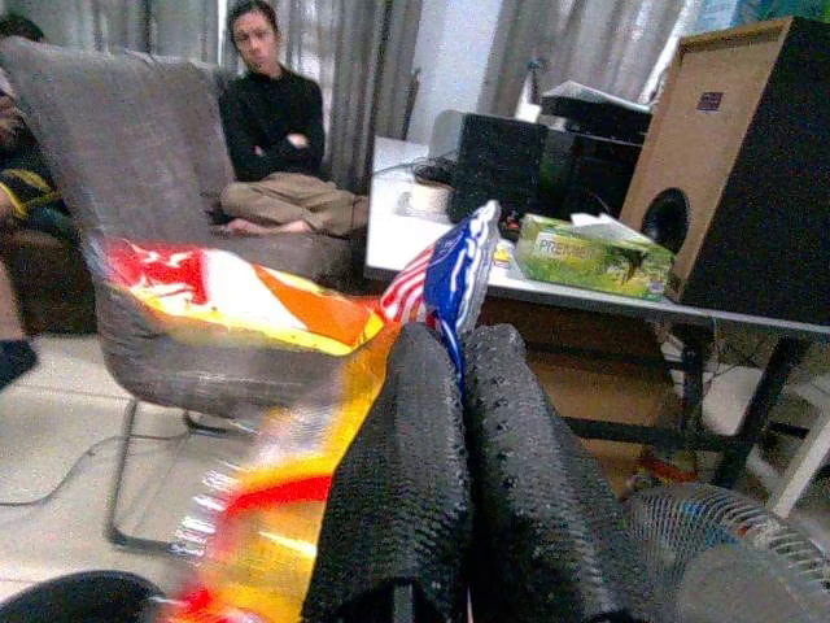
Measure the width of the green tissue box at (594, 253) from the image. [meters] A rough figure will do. ~0.10 meters.
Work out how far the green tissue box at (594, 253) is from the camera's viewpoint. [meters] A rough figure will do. ~0.70 meters.
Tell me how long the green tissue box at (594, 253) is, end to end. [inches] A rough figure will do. ~8 inches.
